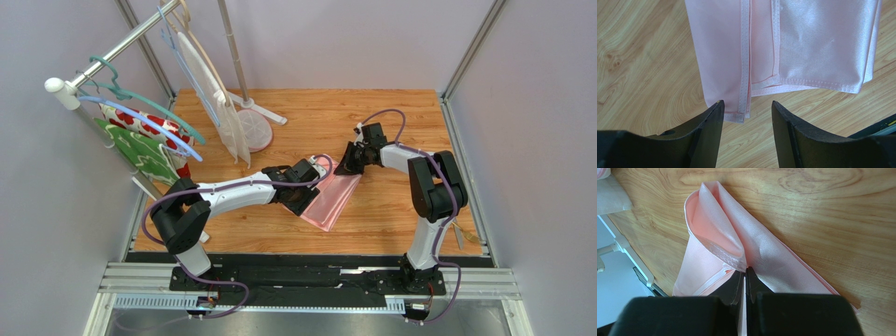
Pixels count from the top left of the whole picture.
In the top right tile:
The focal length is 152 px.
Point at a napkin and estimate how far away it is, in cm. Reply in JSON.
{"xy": [807, 42], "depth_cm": 14.7}
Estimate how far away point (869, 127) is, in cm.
19.8
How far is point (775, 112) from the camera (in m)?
0.13
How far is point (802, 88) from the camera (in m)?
0.18
